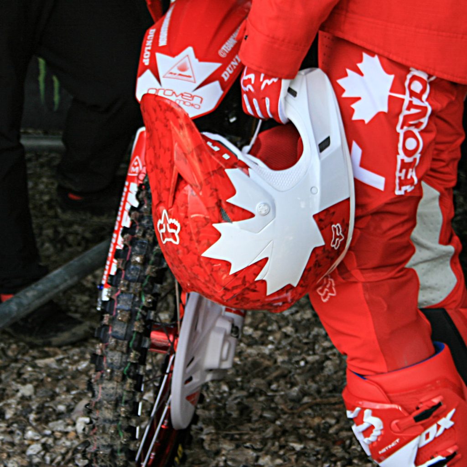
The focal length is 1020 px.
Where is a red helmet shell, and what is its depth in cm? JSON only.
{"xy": [210, 206], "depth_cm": 131.3}
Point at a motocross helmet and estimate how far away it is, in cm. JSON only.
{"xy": [253, 199], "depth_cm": 131.5}
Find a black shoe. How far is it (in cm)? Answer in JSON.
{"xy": [50, 327], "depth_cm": 216.1}
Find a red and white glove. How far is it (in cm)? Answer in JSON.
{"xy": [264, 95], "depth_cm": 139.0}
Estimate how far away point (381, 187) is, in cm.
143.0
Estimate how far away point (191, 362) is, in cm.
157.3
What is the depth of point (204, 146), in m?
1.309
